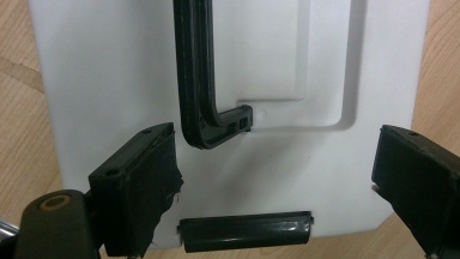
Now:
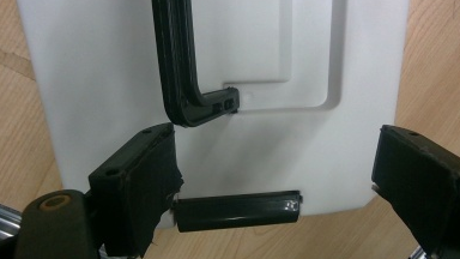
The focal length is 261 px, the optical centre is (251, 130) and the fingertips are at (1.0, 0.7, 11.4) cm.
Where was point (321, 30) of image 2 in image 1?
[338, 48]
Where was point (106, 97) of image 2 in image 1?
[116, 112]
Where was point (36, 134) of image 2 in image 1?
[40, 147]
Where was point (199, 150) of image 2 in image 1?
[209, 169]
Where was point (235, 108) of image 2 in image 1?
[249, 126]
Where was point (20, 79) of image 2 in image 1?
[27, 90]
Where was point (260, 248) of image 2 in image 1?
out of view
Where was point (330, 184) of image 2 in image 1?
[341, 204]
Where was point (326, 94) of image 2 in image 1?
[340, 113]
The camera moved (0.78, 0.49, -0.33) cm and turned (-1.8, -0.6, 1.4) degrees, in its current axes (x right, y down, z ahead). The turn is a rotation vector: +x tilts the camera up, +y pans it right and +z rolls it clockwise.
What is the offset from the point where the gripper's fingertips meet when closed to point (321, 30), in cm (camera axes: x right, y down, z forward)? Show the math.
Same point in image 1: (338, 48)
Lens distortion: small
With the camera's turn undone = (338, 48) rotated by (1.8, 0.6, -1.4) degrees = (340, 36)
Parallax in x = 340 - 321 = 19 px
Pixels from centre = 340 - 251 = 89 px
Depth = (focal length * move right - pixels from centre * move ahead) / parallax = (261 * 0.78 - 89 * (-0.33)) / 19 = (203.58 - (-29.37)) / 19 = 232.95 / 19 = 12.3 cm
Right of the camera = (x - centre x) * depth / focal length = (321 - 251) * 12.3 / 261 = 3.3 cm
Down from the camera = (y - centre y) * depth / focal length = (30 - 130) * 12.3 / 261 = -4.7 cm
Offset = (right, down, depth) - fingertips = (3.3, -4.7, 12.3) - (1.0, 0.7, 11.4) = (2.3, -5.4, 0.9) cm
Would the fingertips close on that exact spot? no
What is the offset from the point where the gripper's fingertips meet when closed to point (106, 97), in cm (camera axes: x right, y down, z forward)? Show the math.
Same point in image 1: (116, 112)
Lens distortion: small
With the camera's turn undone = (116, 112) rotated by (1.8, 0.6, -1.4) degrees = (119, 107)
Parallax in x = 119 - 106 = 13 px
Pixels from centre = 119 - 251 = -132 px
Depth = (focal length * move right - pixels from centre * move ahead) / parallax = (261 * 0.78 - (-132) * (-0.33)) / 13 = (203.58 - 43.56) / 13 = 160.02 / 13 = 12.3 cm
Right of the camera = (x - centre x) * depth / focal length = (106 - 251) * 12.3 / 261 = -6.8 cm
Down from the camera = (y - centre y) * depth / focal length = (97 - 130) * 12.3 / 261 = -1.6 cm
Offset = (right, down, depth) - fingertips = (-6.8, -1.6, 12.3) - (1.0, 0.7, 11.4) = (-7.8, -2.3, 0.9) cm
Would the fingertips close on that exact spot? no
